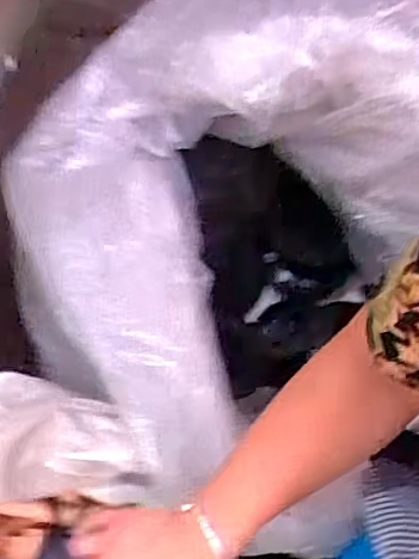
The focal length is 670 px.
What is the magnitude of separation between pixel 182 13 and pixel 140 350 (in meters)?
0.41

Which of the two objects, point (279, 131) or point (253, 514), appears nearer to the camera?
point (253, 514)

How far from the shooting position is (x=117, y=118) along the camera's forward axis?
2.943ft

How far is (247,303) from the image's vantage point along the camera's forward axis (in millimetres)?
1030

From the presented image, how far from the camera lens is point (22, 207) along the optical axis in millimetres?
799

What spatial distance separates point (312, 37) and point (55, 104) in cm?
34.8

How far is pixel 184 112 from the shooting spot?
2.772 ft

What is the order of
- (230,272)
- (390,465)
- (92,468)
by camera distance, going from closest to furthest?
1. (390,465)
2. (92,468)
3. (230,272)

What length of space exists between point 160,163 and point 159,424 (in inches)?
15.18

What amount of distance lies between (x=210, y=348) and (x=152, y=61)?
1.337ft

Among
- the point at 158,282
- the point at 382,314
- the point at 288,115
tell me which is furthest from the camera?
the point at 288,115

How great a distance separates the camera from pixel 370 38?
713 millimetres

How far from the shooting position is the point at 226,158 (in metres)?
0.90

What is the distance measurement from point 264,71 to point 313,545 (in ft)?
1.70

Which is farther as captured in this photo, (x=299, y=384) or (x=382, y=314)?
(x=299, y=384)

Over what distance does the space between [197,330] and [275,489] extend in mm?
212

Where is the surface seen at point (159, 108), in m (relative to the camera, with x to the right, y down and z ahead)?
(-0.065, -0.223, 0.897)

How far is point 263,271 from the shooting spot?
3.302ft

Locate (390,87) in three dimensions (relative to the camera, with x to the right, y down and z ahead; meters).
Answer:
(0.187, -0.197, 0.700)

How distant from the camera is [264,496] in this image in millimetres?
496

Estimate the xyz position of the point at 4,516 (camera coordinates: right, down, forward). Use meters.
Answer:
(-0.216, 0.249, 0.699)

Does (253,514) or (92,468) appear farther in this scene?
(92,468)

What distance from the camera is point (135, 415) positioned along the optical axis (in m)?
0.62
